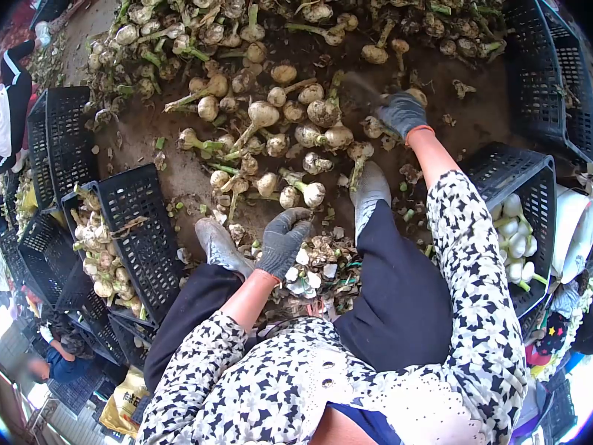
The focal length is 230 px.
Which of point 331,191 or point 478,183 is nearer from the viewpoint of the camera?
point 478,183

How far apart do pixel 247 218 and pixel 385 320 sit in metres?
0.475

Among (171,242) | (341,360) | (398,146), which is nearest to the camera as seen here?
(341,360)

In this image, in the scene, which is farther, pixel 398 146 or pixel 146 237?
pixel 146 237

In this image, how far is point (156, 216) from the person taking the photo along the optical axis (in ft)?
1.998

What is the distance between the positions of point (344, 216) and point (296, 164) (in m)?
0.178

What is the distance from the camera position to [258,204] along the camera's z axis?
1.923ft

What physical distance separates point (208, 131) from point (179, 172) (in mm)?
154

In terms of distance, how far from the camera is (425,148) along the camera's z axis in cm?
29.1

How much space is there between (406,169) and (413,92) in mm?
193

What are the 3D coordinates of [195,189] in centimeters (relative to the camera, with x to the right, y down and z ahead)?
(-28.4, -9.5, 59.5)

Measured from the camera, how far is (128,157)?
60.0 cm

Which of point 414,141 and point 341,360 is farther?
point 414,141

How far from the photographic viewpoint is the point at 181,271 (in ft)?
2.232

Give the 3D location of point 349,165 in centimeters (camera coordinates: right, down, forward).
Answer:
(12.2, -13.1, 50.6)

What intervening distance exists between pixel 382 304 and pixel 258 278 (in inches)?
7.70

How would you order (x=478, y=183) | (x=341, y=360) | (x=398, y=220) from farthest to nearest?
(x=398, y=220) > (x=478, y=183) > (x=341, y=360)

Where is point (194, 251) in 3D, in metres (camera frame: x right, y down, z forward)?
(-0.334, 0.094, 0.689)

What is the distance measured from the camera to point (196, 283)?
19.59 inches

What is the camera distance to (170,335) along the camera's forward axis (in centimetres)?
37.4

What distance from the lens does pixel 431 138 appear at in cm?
28.9

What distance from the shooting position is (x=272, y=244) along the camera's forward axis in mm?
356

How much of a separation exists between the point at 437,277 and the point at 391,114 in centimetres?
27.9
